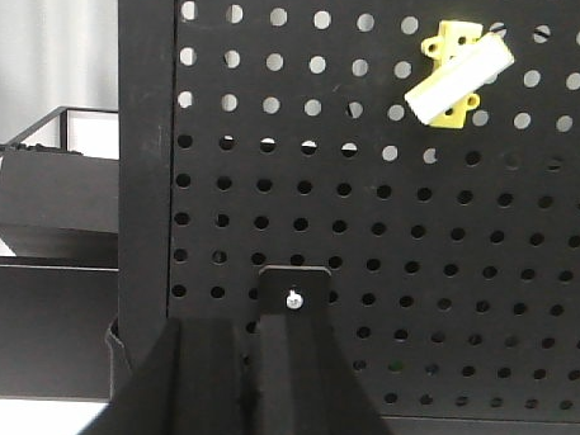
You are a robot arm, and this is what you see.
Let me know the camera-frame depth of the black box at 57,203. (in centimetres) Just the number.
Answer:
29.1
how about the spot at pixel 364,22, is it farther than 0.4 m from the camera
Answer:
No.
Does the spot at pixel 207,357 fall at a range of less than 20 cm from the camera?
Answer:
Yes.
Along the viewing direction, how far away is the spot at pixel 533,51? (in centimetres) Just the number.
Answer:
23.2
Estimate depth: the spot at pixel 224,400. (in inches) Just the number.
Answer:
3.3
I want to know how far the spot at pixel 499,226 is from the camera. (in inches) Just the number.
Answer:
10.1
